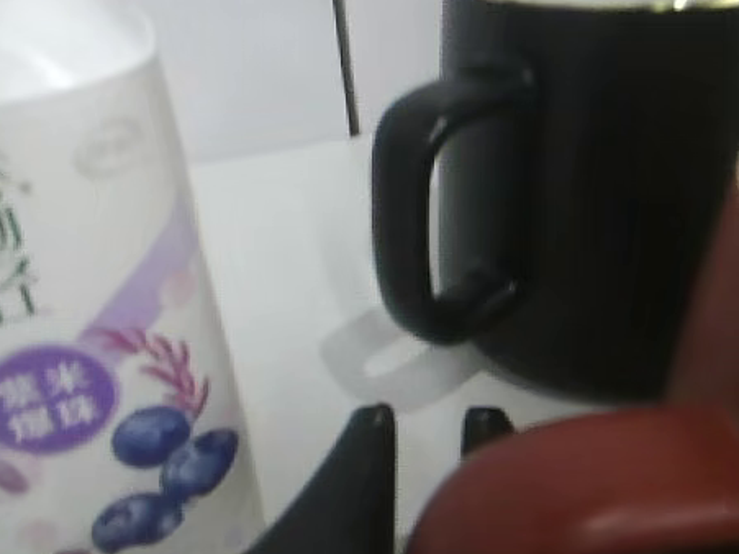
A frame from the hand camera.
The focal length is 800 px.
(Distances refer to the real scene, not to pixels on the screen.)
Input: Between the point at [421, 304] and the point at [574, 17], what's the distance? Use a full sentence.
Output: The estimated distance from the point at [574, 17] to the point at [421, 304] is 60 mm.
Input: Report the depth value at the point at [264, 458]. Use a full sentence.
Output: In camera coordinates, the point at [264, 458] has a depth of 175 mm.
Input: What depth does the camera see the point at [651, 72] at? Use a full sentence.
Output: The point at [651, 72] has a depth from the camera of 141 mm.
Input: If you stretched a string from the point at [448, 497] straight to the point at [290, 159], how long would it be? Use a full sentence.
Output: The real-world distance between the point at [448, 497] and the point at [290, 159] is approximately 246 mm.
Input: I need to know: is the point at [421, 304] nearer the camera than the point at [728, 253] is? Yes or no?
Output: no
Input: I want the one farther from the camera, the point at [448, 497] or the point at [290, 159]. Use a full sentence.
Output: Comparing the point at [290, 159] and the point at [448, 497], the more distant object is the point at [290, 159].
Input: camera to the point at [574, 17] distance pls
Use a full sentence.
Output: The distance between the camera and the point at [574, 17] comes out to 141 mm.
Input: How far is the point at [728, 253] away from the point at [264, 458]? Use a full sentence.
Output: The real-world distance between the point at [728, 253] and the point at [264, 458] is approximately 120 mm.
